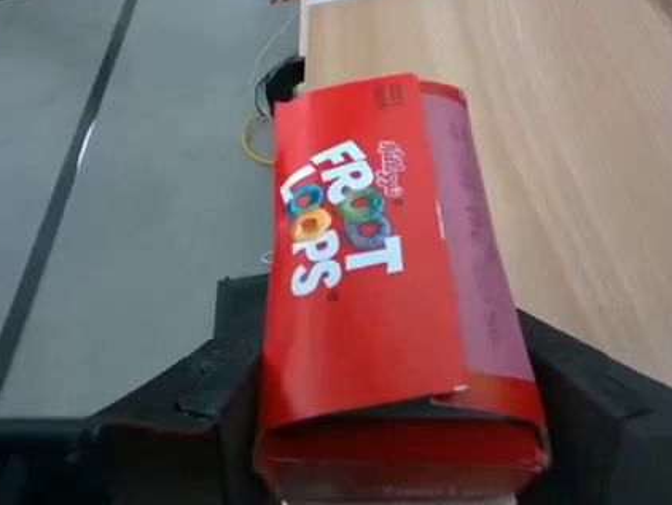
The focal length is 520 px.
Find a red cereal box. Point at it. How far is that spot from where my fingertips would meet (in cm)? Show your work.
Where the fingertips would meet: pixel (383, 313), depth ≈ 11.0 cm
Red cereal box: pixel (403, 414), depth ≈ 7.0 cm
Forward = object depth - fingertip depth = 7.0 - 11.0 = -4.0 cm
Right of the fingertips ≈ -0.1 cm
Down from the fingertips ≈ 0.7 cm
Distance = √(forward² + right² + down²) = √((-4.0)² + (-0.1)² + 0.7²) = 4.1 cm
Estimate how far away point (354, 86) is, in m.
0.099
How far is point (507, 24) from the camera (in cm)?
29.5
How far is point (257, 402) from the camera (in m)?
0.073
